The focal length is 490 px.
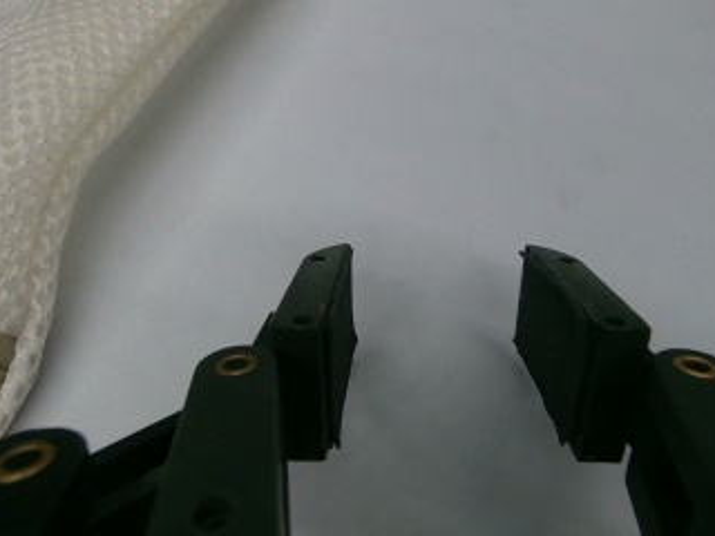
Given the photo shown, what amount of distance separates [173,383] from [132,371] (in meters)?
0.010

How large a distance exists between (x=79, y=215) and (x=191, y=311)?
0.159 feet

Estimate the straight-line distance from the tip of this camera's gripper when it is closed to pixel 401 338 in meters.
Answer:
0.014

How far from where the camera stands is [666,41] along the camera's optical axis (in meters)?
0.177

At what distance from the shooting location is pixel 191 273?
13.2 cm

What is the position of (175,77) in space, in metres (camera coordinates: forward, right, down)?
(0.174, -0.063, -0.067)

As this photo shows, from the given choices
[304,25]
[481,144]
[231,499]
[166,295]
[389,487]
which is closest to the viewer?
[231,499]

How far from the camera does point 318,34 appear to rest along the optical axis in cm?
18.4

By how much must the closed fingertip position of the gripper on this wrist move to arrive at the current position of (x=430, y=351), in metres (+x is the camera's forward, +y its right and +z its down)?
(0.006, 0.000, 0.012)

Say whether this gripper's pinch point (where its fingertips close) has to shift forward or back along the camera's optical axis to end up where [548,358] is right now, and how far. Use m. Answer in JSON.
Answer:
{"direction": "back", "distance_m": 0.029}

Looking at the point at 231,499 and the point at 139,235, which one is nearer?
the point at 231,499

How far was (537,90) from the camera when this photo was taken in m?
0.164

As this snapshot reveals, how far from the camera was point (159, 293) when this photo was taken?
0.423 feet

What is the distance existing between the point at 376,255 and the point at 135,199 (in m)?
0.073

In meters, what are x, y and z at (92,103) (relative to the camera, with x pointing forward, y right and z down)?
(0.133, -0.070, -0.043)

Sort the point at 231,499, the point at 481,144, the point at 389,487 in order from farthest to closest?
the point at 481,144 > the point at 389,487 > the point at 231,499

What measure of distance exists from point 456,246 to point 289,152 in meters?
0.061

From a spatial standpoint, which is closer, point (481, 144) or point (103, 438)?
point (103, 438)

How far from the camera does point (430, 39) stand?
0.181 metres

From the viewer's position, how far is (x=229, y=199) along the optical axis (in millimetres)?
144

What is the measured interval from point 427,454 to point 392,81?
12.4 centimetres

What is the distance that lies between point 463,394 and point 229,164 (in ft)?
0.319

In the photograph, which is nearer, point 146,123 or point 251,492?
point 251,492

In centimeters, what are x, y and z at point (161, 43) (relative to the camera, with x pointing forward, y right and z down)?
(14.8, -5.8, -6.7)

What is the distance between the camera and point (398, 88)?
0.167 m

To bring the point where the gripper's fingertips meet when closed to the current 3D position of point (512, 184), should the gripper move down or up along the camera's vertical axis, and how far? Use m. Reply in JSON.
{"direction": "up", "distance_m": 0.034}

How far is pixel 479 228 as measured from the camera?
0.444ft
